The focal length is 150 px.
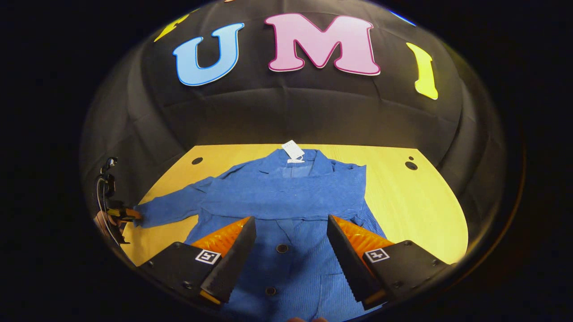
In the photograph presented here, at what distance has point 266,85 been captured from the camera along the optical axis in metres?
0.405

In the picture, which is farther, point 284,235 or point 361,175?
point 361,175

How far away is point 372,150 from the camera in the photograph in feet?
1.645

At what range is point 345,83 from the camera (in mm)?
359

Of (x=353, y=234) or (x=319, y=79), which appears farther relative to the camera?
(x=319, y=79)

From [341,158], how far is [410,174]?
10.36 inches

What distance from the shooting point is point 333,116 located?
46.3 cm

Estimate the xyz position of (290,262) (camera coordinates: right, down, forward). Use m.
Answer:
(0.004, 0.193, 0.196)

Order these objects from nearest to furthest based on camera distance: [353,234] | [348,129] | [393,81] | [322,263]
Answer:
1. [353,234]
2. [322,263]
3. [393,81]
4. [348,129]

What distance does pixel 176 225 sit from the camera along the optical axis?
266mm

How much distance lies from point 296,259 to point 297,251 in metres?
0.018

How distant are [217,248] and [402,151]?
0.692m

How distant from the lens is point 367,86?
0.346 meters

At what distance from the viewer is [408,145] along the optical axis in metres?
0.477

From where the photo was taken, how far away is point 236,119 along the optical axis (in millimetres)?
522

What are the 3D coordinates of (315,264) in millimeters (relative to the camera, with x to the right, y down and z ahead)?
(46, 191, 184)

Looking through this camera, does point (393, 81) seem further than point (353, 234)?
Yes

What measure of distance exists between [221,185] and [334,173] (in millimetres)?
323

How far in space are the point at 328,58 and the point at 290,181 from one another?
43.3cm

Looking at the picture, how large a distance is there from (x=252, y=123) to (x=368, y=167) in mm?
458

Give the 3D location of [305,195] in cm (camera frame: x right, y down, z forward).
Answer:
(4.2, 8.3, 33.5)

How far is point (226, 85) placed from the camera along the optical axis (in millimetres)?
406

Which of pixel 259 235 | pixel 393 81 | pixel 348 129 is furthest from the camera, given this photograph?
pixel 348 129
